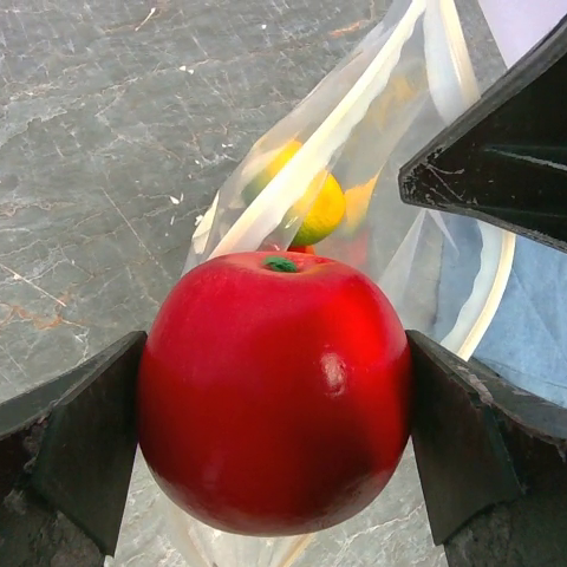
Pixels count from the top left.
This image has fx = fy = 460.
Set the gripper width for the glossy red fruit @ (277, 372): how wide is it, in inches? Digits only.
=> 2.7
